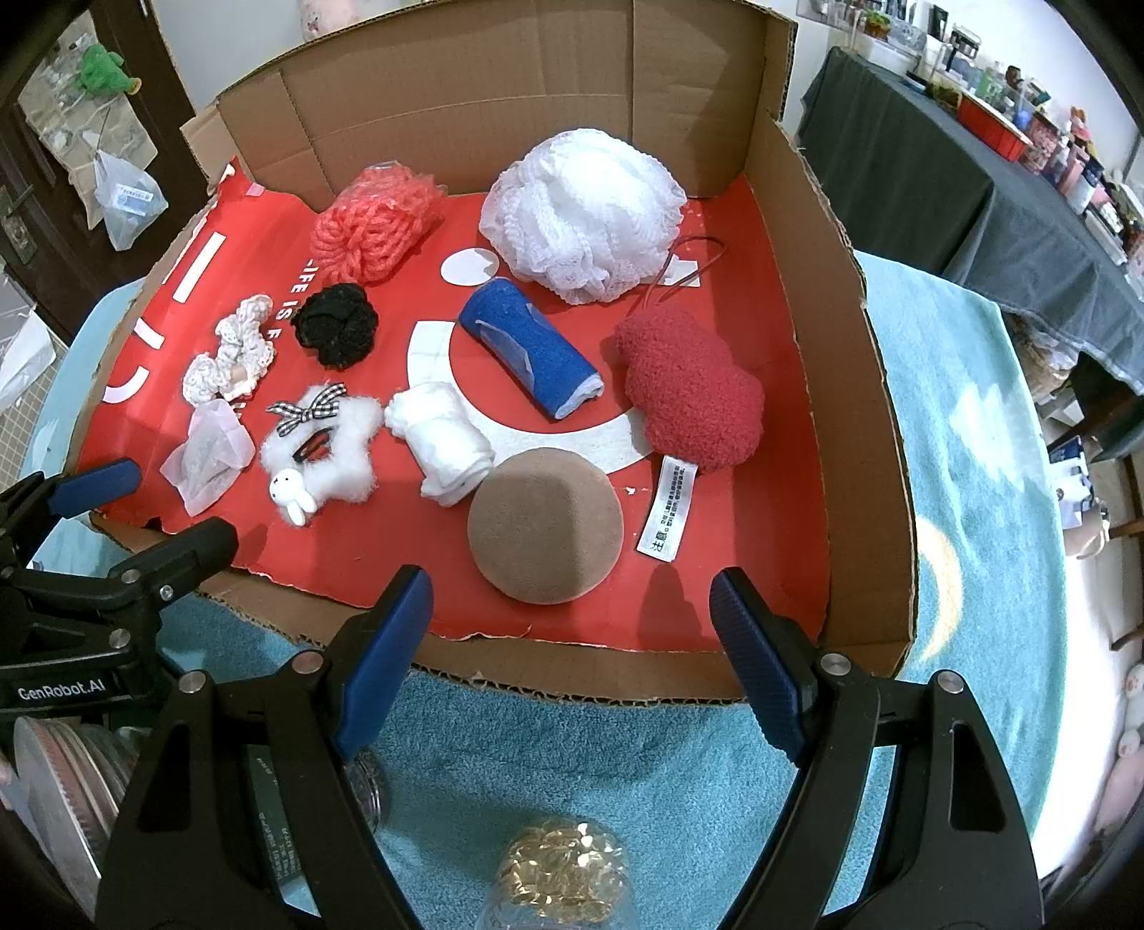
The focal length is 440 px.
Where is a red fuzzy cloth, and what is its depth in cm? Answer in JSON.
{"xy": [701, 401], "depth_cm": 14.3}
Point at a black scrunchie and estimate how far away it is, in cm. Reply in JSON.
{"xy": [335, 321], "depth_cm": 17.2}
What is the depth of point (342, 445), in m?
0.160
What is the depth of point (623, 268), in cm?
17.7
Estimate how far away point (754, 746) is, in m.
0.121
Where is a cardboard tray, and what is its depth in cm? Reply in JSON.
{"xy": [450, 89], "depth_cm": 17.9}
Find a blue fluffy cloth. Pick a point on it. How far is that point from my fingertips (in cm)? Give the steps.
Where the fingertips would meet: at (571, 578), depth ≈ 12.9 cm
Blue fluffy cloth: at (498, 315), depth ≈ 17.9 cm
Forward = object depth - fingertip depth = 17.9 - 12.9 = 5.0 cm
Right of the fingertips ≈ -3.0 cm
Down from the fingertips ≈ -9.7 cm
Total distance = √(forward² + right² + down²) = √(5.0² + (-3.0)² + (-9.7)²) = 11.3 cm
